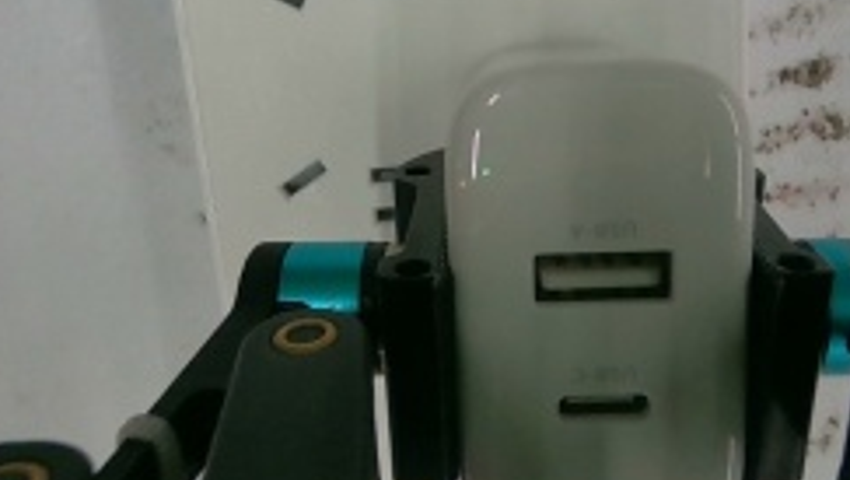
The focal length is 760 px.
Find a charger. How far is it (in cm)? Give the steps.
Location: (599, 152)
Endpoints: (454, 308), (745, 296)
Apparent span = sqrt((745 - 454)**2 + (308 - 296)**2) = 291 px
True span ~ 3.0 cm
Distance from the camera = focal length * true span / apparent span = 760 * 3.0 / 291 = 7.8 cm
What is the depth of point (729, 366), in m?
0.079
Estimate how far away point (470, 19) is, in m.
0.114
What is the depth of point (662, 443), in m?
0.080
